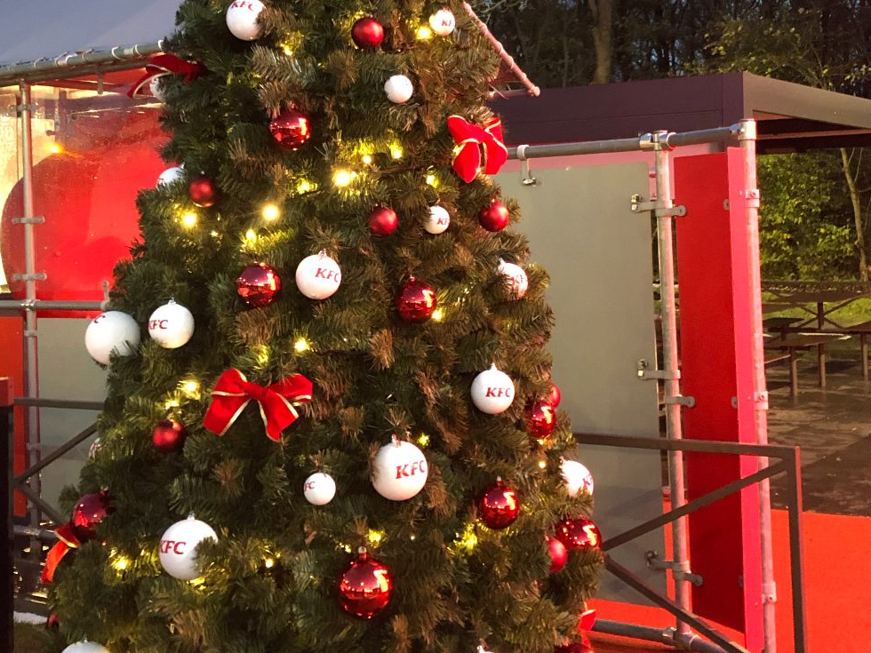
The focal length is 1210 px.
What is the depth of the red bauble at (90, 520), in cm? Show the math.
Opposite edges: (105, 490), (75, 537)
True size ≈ 16.2 cm
Size in the image = sqrt((105 - 75)^2 + (537 - 490)^2) = 56 px
Depth = focal length * true size / size in the image = 1210 * 16.2 / 56 = 350.0 cm
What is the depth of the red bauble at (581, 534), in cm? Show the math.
Opposite edges: (555, 533), (600, 533)
True size ≈ 13.8 cm
Size in the image = 600 - 555 = 45 px
Depth = focal length * true size / size in the image = 1210 * 13.8 / 45 = 371.1 cm
